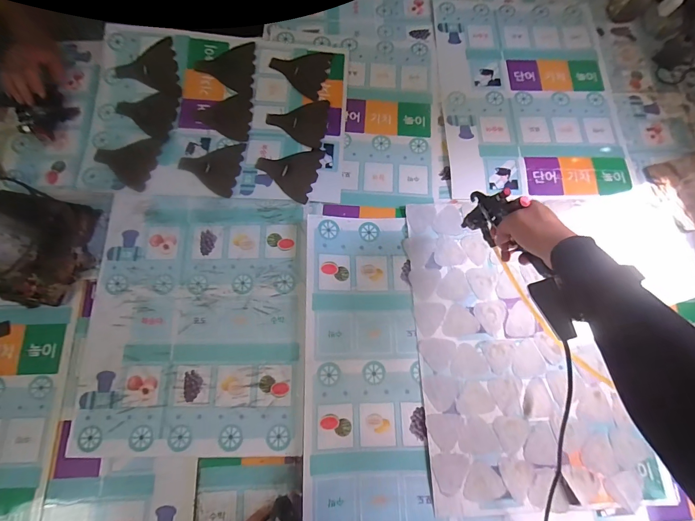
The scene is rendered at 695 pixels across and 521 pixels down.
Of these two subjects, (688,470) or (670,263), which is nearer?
(688,470)

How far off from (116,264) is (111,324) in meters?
0.114

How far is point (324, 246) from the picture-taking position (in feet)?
2.043

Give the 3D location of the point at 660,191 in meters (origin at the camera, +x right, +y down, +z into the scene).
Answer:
(0.615, -0.136, 0.664)

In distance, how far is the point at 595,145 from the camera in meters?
0.701

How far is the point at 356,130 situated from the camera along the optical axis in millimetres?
711

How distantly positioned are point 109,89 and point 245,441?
0.749 m

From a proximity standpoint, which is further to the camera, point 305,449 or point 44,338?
point 44,338

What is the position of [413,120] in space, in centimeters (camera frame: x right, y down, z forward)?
(14.0, -29.8, 71.7)

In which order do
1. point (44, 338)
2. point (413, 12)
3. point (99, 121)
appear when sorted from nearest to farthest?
point (44, 338), point (99, 121), point (413, 12)

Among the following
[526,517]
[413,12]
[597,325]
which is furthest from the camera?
[413,12]

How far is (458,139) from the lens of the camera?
0.702m

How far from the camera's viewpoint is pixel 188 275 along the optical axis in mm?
639

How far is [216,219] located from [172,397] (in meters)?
0.330

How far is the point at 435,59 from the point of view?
0.750 m

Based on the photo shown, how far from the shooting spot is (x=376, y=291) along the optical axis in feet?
2.041

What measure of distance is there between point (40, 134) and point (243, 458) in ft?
2.423

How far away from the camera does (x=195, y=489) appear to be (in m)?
0.560

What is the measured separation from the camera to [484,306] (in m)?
0.617

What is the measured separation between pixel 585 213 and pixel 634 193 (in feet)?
0.354

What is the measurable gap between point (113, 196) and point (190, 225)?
16.3cm

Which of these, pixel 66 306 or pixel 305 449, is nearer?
pixel 305 449

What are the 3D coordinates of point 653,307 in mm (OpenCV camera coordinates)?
(305, 46, 336)
